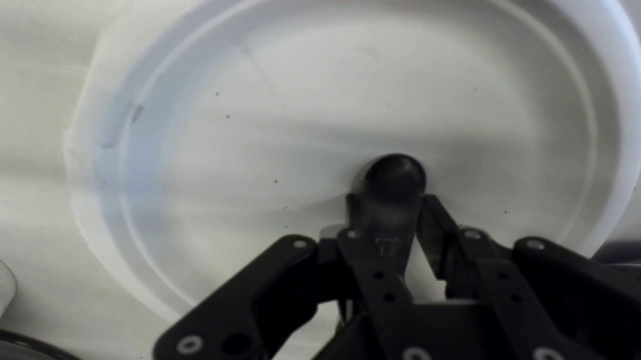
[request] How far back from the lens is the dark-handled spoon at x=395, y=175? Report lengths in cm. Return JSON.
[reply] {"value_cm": 15.6}
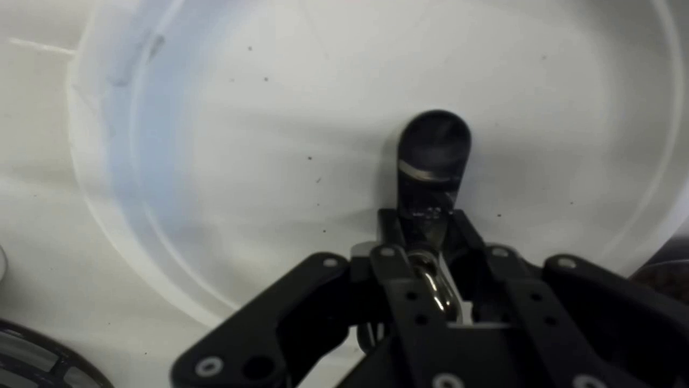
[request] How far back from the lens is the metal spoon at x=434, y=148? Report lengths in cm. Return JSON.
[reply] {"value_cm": 15.1}
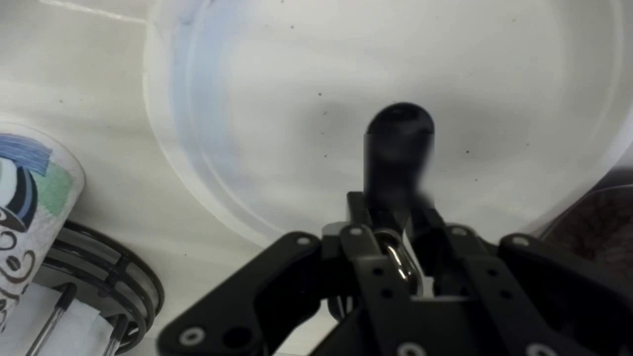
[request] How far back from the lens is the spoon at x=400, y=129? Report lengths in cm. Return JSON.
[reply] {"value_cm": 15.5}
